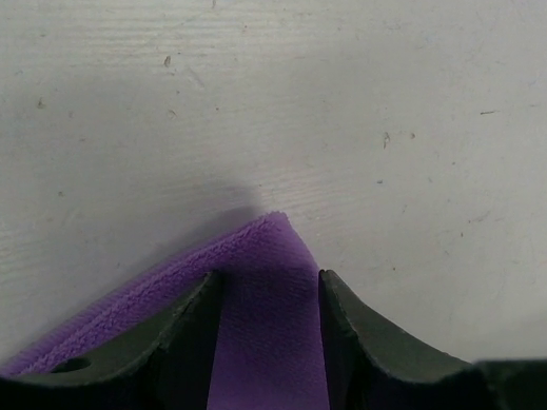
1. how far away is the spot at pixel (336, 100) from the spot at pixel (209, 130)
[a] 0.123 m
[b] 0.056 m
[b]
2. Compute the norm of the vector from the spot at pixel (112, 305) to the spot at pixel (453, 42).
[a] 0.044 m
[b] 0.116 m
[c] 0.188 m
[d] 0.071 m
[c]
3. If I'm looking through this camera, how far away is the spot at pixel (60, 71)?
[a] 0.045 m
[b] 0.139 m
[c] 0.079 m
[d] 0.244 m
[b]
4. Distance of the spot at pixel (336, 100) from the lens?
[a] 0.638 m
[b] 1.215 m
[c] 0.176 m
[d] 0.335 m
[c]
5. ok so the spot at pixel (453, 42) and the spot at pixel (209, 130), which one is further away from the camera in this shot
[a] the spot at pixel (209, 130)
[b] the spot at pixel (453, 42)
[b]
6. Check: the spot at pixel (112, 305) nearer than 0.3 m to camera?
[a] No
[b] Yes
[b]
